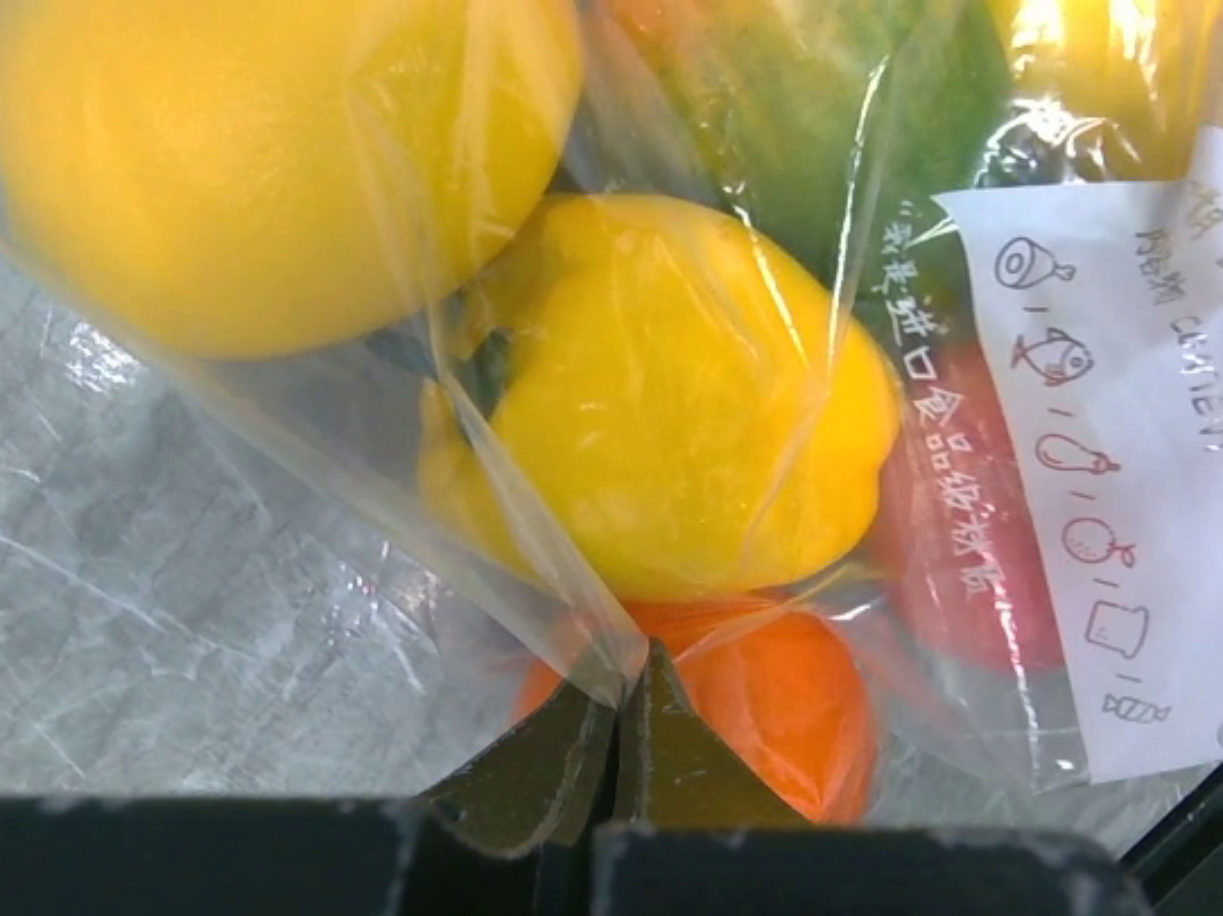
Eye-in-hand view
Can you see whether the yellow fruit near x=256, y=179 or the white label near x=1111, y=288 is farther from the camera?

white label

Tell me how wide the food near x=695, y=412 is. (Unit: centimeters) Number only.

5.9

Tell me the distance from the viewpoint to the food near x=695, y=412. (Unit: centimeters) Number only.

13.8

